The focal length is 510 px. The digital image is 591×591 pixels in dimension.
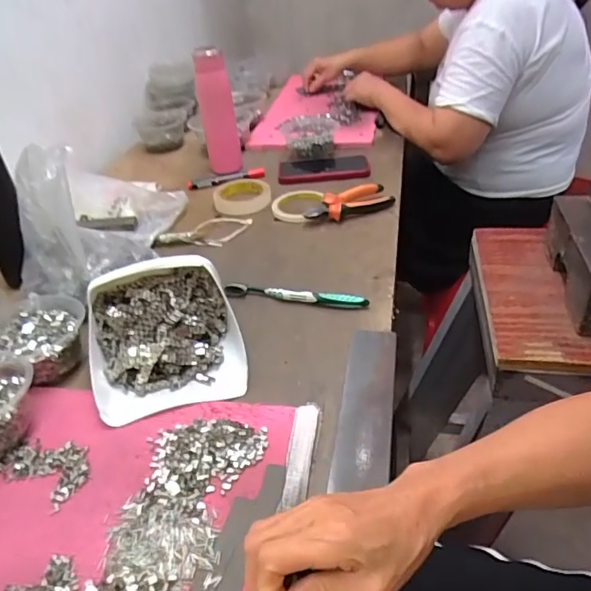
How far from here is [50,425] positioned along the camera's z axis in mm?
487

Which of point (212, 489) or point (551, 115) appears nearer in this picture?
point (212, 489)

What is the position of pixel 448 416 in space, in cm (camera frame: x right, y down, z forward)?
(32.6, 25.8, 107.6)

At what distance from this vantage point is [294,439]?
44.9 centimetres

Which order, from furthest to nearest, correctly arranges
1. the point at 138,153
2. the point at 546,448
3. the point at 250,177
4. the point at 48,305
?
the point at 138,153 → the point at 250,177 → the point at 48,305 → the point at 546,448

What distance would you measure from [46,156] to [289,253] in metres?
0.329

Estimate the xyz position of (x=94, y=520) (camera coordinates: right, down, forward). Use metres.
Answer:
(-0.163, 0.182, 0.408)

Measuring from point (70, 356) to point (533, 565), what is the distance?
0.520 m

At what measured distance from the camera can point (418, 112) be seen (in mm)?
1051

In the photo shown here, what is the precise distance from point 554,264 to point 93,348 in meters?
0.587

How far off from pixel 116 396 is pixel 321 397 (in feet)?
0.679

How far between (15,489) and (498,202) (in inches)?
41.47

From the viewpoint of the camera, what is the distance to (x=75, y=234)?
2.026ft

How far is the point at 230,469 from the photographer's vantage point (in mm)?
431

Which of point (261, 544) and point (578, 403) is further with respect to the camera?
point (578, 403)

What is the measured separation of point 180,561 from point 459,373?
73.1 cm

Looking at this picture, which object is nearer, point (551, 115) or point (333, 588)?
point (333, 588)

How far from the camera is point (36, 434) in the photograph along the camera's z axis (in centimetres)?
48.1

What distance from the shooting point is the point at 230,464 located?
1.422 ft

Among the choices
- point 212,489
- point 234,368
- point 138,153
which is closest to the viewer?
point 212,489

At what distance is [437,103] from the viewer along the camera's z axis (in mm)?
1005

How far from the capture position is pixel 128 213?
2.766ft

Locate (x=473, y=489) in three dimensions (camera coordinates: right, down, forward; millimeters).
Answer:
(120, 130, 340)
